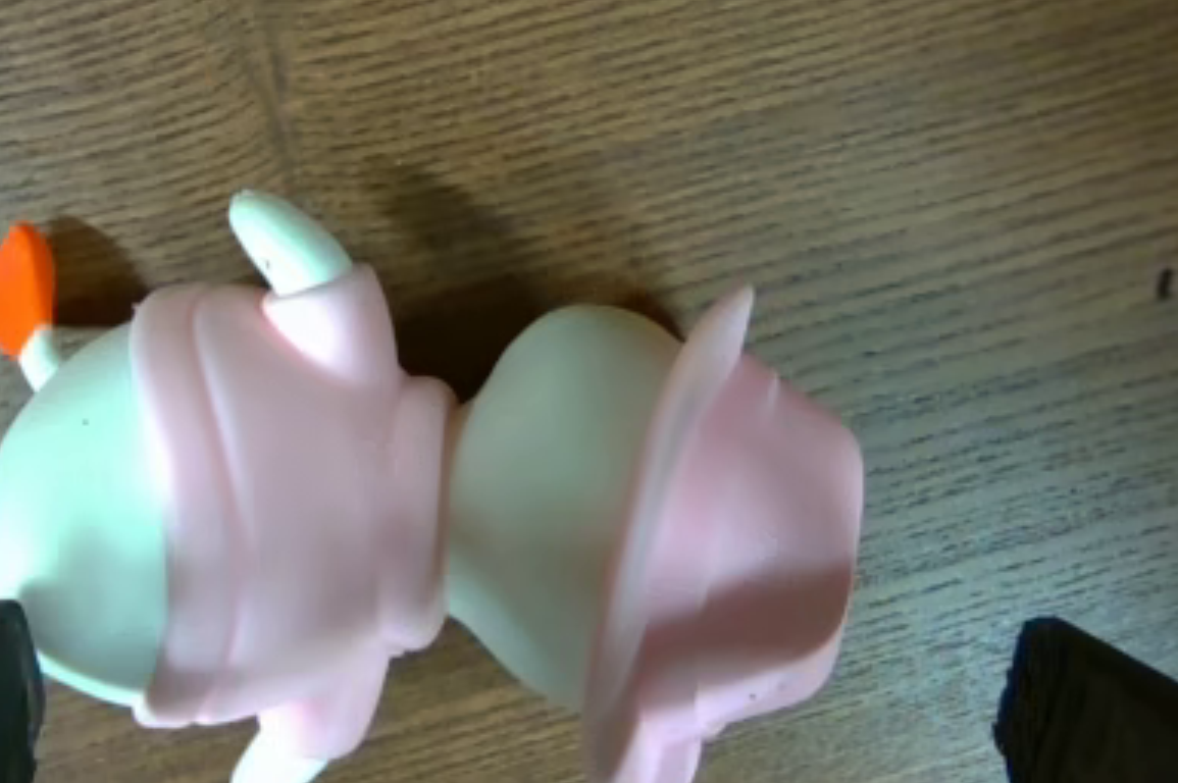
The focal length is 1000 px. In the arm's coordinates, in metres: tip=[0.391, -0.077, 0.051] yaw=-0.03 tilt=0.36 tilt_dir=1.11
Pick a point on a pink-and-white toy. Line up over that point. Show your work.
Pink-and-white toy: at (258, 506)
Spot straight below the gripper: (514, 587)
Error right in the picture ~ -0.028 m
Error up in the picture ~ 0.009 m
Picture right, in the arm's axes = (cos(yaw), sin(yaw)) = (cos(-0.03), sin(-0.03)) = (1.000, -0.030)
Picture up, in the arm's axes = (-sin(yaw), cos(yaw)) = (0.030, 1.000)
Move = error right * picture right + error up * picture up = -0.028 * (1.000, -0.030) + 0.009 * (0.030, 1.000) = (-0.028, 0.010) m
Goal = tip + move = (0.391, -0.077) + (-0.028, 0.010) = (0.363, -0.067) m
Distance to move = sqrt((-0.028)**2 + 0.010**2) = 0.030 m
Already lined up (within 0.02 m)? 0.030 >= 0.02, so no
